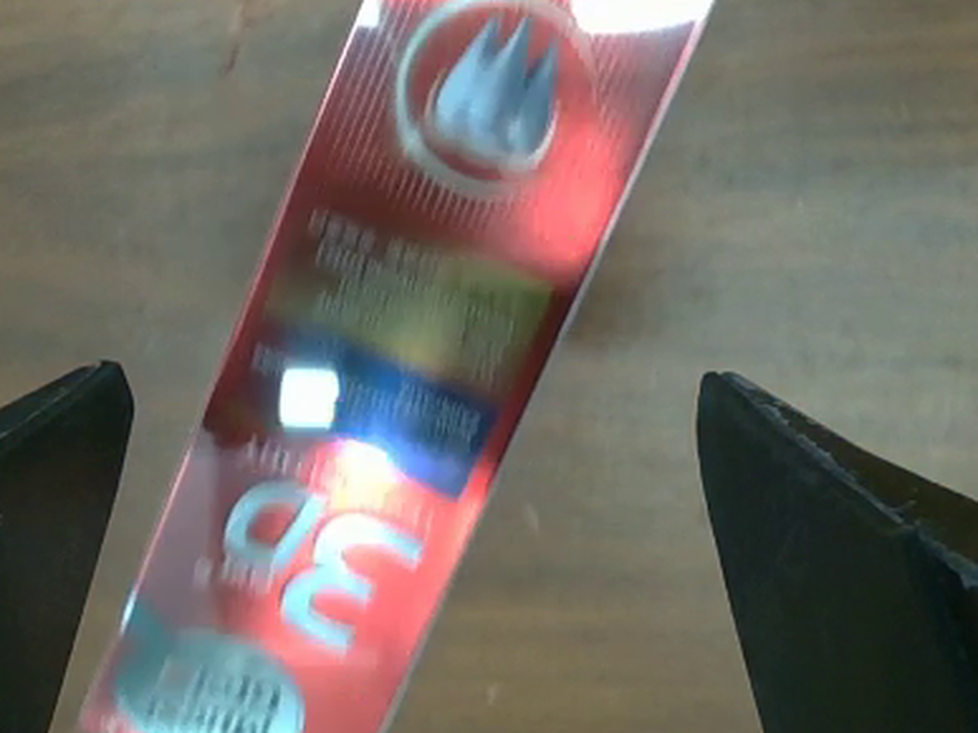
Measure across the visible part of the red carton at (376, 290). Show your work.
Real size ≈ 5.4 cm
Opposite edges: (266, 245), (547, 360)
Size in pixels = √((547 - 266)² + (360 - 245)²) = 304 px
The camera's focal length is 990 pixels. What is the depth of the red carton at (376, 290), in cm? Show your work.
Distance = focal length · real size / size in pixels = 990 · 5.4 / 304 = 17.6 cm
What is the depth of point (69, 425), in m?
0.125
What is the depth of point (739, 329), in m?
0.216
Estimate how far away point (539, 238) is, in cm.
17.3
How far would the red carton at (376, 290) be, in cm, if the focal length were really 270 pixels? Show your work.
Distance = focal length · real size / size in pixels = 270 · 5.4 / 304 = 4.8 cm
